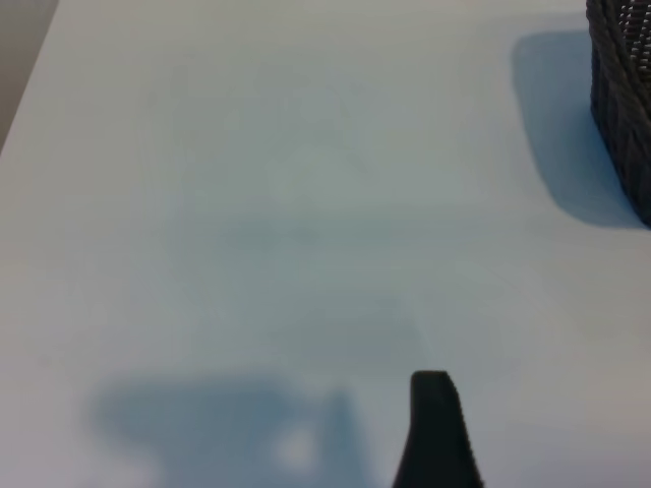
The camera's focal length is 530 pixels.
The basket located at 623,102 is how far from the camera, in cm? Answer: About 27.3 cm
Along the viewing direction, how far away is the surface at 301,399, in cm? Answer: About 24.0 cm
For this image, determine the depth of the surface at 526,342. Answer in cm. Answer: About 25.4 cm
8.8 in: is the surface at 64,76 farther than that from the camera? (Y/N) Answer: Y
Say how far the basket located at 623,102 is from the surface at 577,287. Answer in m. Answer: About 0.098 m
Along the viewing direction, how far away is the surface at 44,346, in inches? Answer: About 10.1 in
